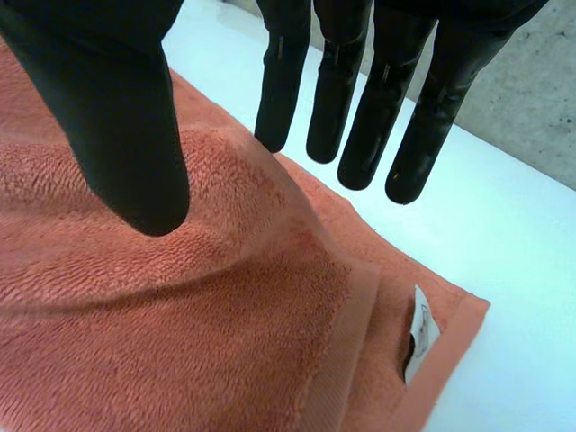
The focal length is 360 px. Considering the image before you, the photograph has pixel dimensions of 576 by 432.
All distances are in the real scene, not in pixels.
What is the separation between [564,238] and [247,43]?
57.2 cm

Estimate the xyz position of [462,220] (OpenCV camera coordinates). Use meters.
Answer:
(0.203, 0.009, 0.404)

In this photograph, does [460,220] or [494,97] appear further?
[494,97]

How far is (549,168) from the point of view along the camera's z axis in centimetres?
52.9

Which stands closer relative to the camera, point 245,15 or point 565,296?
point 565,296

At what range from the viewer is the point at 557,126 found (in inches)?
20.05

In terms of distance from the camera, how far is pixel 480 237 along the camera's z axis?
0.392m

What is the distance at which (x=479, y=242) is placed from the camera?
1.265 feet

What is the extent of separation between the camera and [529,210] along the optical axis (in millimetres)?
447

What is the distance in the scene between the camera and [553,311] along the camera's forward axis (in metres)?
0.330

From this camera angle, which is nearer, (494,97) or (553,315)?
(553,315)

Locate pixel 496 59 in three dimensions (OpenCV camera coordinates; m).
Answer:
(0.323, -0.234, 0.537)

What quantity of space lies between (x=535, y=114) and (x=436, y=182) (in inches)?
8.93

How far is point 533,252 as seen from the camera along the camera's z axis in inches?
15.42

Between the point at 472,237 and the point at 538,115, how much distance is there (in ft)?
0.900

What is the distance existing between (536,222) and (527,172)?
0.118 m

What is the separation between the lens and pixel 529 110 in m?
0.526
